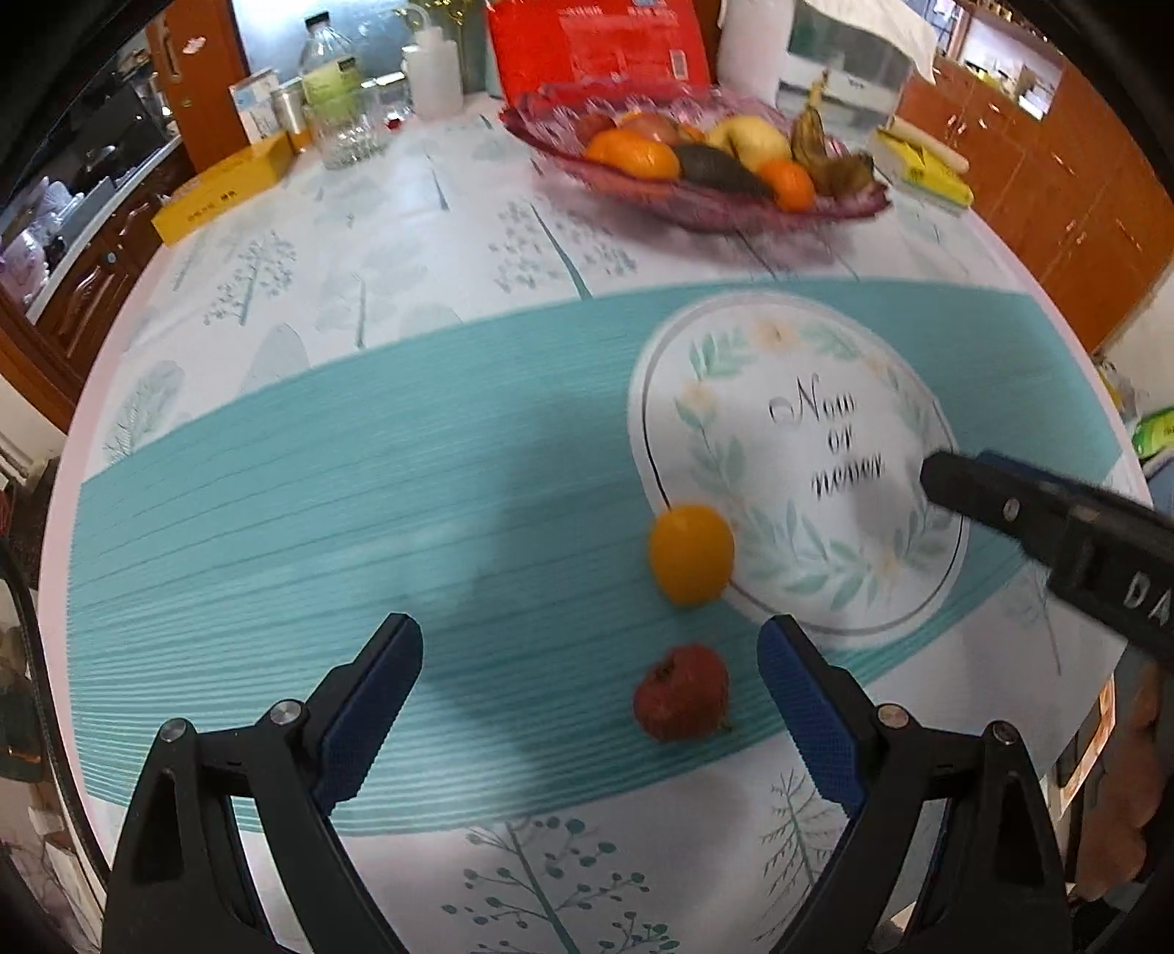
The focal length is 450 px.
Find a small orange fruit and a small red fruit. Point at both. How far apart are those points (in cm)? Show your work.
Small orange fruit: pixel (690, 555), depth ≈ 14.8 cm
Small red fruit: pixel (681, 692), depth ≈ 12.8 cm
Gap in the image plane ≈ 4.1 cm
Depth gap = 14.8 - 12.8 = 2.0 cm
Total distance = sqrt(gap in the image plane^2 + depth gap^2) = sqrt(4.1^2 + 2.0^2) = 4.6 cm
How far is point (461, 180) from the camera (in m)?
0.295
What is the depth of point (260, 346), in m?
0.220
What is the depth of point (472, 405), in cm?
20.1
